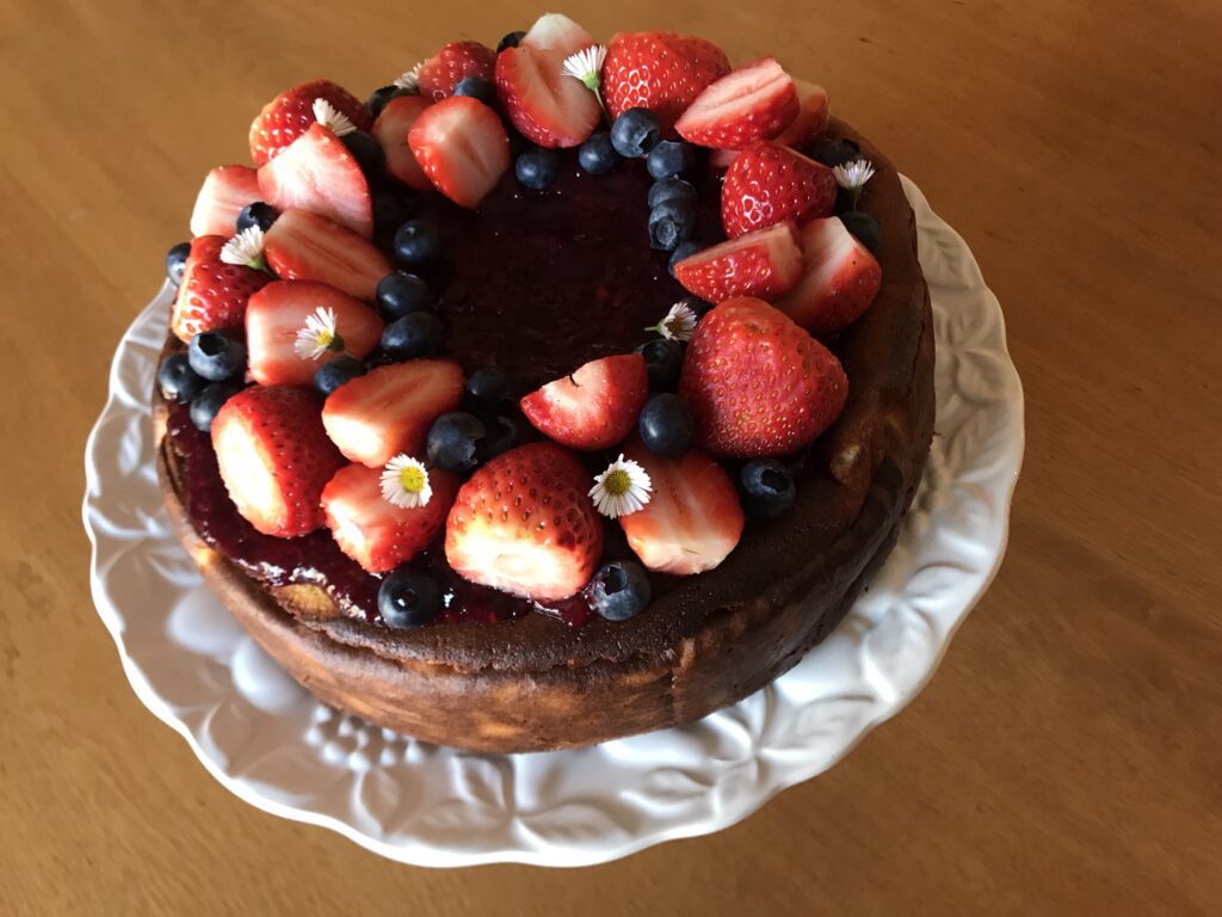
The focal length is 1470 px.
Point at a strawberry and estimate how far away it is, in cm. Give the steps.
Pixel: (759, 382)
Opposite edges: (693, 334), (826, 428)
Apparent size = sqrt((826 - 693)^2 + (428 - 334)^2) = 163 px
Physical size ≈ 3.6 cm
Depth = focal length * physical size / apparent size = 1470 * 3.6 / 163 = 32.5 cm
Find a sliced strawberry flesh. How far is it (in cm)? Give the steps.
Pixel: (392, 408)
Opposite edges: (332, 441), (461, 373)
Apparent size = sqrt((461 - 332)^2 + (441 - 373)^2) = 146 px
Physical size ≈ 3.3 cm
Depth = focal length * physical size / apparent size = 1470 * 3.3 / 146 = 33.2 cm
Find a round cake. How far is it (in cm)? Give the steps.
Pixel: (544, 388)
Opposite edges: (165, 492), (923, 284)
Apparent size = sqrt((923 - 165)^2 + (492 - 284)^2) = 786 px
Physical size ≈ 18.5 cm
Depth = focal length * physical size / apparent size = 1470 * 18.5 / 786 = 34.6 cm
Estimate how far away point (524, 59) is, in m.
0.40
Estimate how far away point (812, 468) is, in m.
0.34
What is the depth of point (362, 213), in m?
0.38
